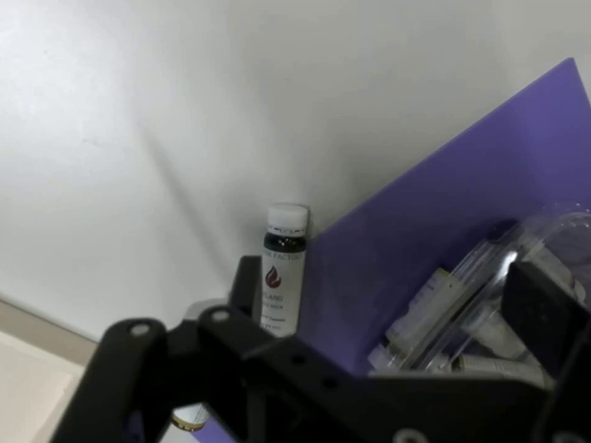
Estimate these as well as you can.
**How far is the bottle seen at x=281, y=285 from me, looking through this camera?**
243 mm

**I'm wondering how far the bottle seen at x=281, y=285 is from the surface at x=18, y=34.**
174 mm

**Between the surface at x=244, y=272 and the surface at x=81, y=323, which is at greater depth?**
the surface at x=81, y=323

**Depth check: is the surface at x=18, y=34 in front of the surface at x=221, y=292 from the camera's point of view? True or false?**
true

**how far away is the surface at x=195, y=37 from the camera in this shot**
227 mm

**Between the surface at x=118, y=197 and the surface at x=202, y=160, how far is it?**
48 mm

